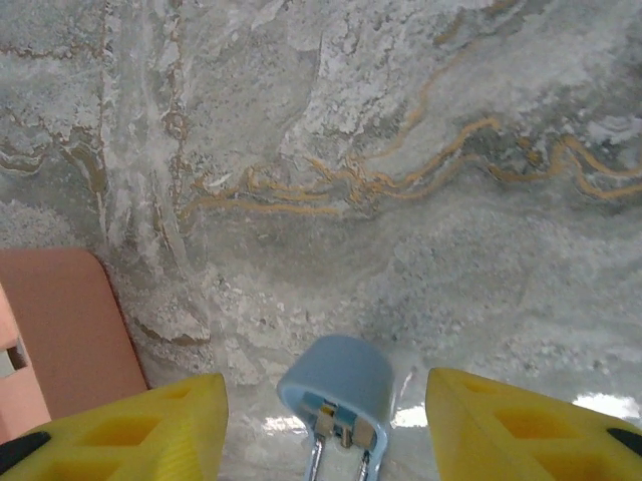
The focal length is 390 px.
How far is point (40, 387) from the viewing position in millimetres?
129

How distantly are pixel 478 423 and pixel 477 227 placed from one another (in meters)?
0.062

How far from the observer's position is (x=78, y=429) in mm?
66

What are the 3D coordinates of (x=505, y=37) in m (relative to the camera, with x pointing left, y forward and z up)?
(-0.049, 0.103, 0.054)

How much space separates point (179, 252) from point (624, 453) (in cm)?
14.4

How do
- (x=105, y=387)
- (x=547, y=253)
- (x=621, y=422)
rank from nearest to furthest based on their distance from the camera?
(x=621, y=422) → (x=547, y=253) → (x=105, y=387)

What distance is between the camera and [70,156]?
0.558ft

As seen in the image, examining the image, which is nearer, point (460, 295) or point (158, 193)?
point (460, 295)

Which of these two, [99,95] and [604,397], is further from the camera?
[99,95]

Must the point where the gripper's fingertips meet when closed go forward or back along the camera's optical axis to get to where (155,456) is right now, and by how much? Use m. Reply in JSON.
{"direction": "back", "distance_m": 0.035}

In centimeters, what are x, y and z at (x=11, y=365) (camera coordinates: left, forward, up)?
(15.9, 19.8, -6.4)

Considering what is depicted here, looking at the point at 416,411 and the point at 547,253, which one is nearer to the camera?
the point at 547,253

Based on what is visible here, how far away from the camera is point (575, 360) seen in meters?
0.109

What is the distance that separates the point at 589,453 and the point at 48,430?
0.087m

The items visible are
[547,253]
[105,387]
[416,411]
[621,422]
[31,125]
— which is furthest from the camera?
[31,125]

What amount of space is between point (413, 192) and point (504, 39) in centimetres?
4.7

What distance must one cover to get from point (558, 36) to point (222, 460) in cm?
19.0

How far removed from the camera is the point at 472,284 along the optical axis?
0.116 m

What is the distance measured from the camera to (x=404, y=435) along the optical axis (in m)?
0.132

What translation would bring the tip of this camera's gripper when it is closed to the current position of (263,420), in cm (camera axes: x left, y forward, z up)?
(2.4, 6.0, -3.5)

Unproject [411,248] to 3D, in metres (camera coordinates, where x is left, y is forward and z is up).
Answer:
(-0.028, 0.121, -0.002)

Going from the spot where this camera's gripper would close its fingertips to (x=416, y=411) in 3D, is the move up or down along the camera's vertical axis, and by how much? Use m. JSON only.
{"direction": "down", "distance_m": 0.021}

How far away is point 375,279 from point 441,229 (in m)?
0.026

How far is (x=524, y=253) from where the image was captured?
4.32 inches

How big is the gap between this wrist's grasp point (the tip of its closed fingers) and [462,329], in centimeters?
5.0

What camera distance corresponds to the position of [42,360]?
0.434 ft

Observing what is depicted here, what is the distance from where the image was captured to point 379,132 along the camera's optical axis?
0.119 m
